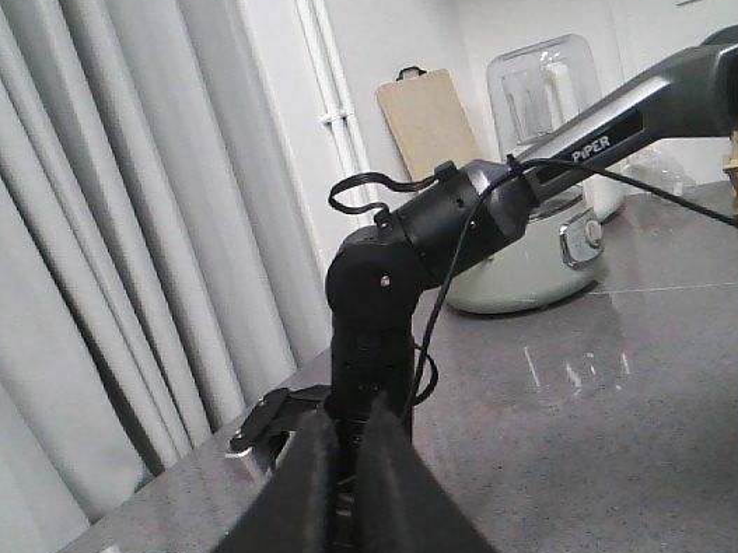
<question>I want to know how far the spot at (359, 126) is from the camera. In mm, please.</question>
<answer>1173 mm</answer>
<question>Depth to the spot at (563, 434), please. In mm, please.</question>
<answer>673 mm</answer>
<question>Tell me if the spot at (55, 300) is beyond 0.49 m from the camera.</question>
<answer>yep</answer>
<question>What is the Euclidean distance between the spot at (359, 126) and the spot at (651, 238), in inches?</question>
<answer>20.4 in</answer>
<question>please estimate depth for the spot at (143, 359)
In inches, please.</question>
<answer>32.9 in</answer>
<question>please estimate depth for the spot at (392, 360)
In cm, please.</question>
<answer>43.4 cm</answer>
